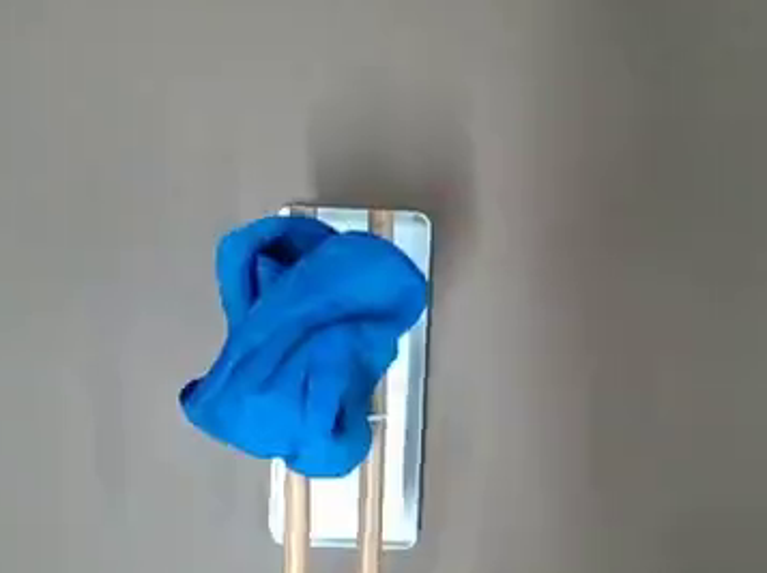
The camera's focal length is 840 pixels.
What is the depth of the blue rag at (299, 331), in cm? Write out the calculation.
Actual span: about 12.2 cm
Endpoints: (252, 454), (338, 232)
Span in pixels = sqrt((338 - 252)^2 + (454 - 232)^2) = 238 px
Depth = focal length * actual span / span in pixels = 840 * 12.2 / 238 = 43.1 cm
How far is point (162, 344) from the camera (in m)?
0.587
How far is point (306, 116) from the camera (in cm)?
56.7
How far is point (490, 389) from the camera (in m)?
0.592
